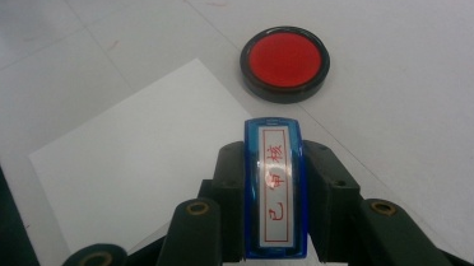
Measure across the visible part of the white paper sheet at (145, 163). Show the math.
Actual size ~ 14.6 cm
Edges: (57, 215), (241, 108)
Size in pixels = sqrt((241 - 57)**2 + (215 - 108)**2) = 213 px
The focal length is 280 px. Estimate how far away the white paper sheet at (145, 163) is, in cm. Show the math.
Depth = focal length * actual size / size in pixels = 280 * 14.6 / 213 = 19.2 cm
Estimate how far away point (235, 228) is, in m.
0.08
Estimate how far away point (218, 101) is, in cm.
21.5
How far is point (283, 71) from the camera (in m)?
0.21
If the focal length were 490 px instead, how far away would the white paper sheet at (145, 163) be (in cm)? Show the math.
Depth = focal length * actual size / size in pixels = 490 * 14.6 / 213 = 33.6 cm
